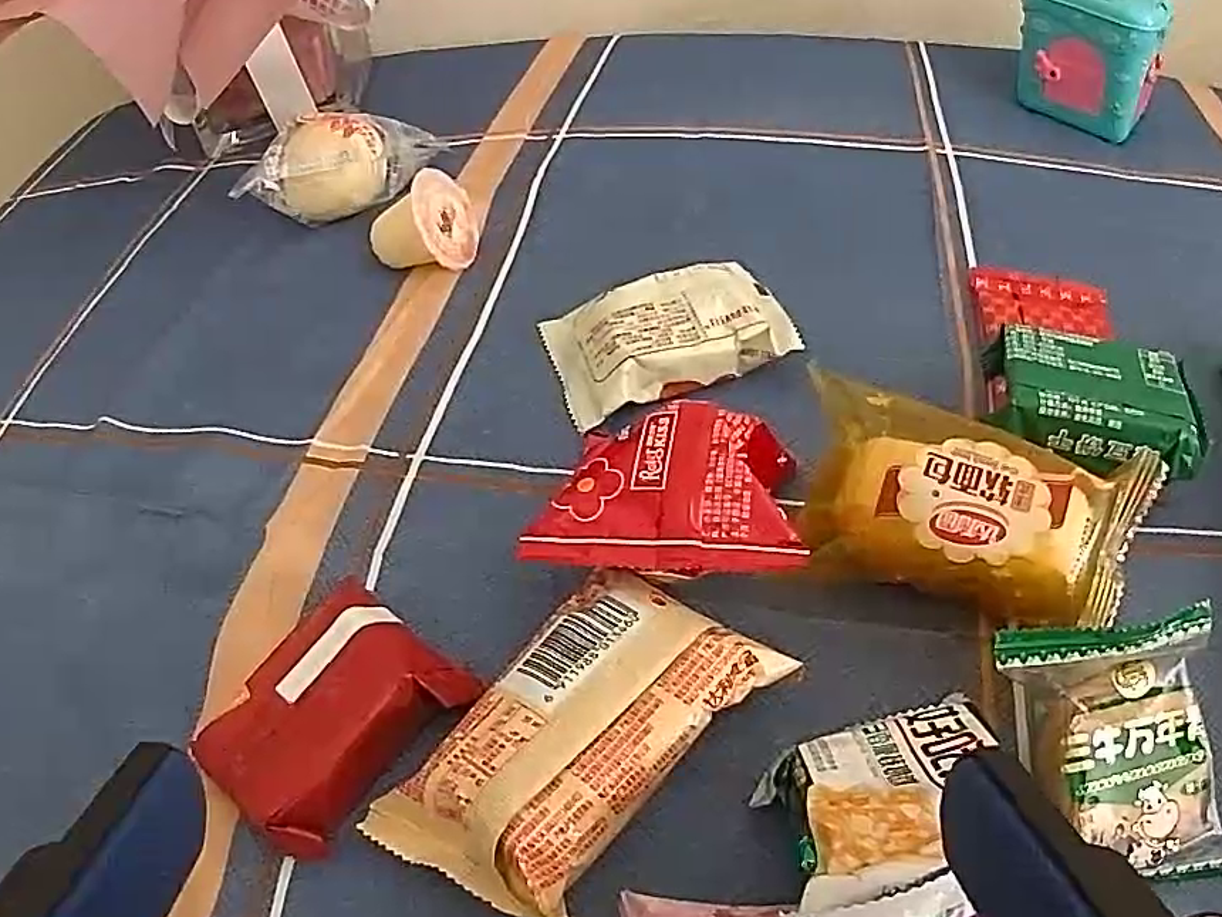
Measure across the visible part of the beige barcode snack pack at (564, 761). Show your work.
Real span ≈ 9.0 cm
Endpoints: (460, 885), (693, 610)
Span in the image = √((693 − 460)² + (885 − 610)²) = 360 px
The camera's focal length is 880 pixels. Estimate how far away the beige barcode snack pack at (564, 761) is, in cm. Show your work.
Distance = focal length × real span ÷ span in the image = 880 × 9.0 ÷ 360 = 22.0 cm
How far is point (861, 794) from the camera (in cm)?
17.8
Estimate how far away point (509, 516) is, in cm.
28.6
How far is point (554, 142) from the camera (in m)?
0.432
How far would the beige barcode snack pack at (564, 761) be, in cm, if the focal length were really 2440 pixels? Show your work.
Distance = focal length × real span ÷ span in the image = 2440 × 9.0 ÷ 360 = 61.0 cm
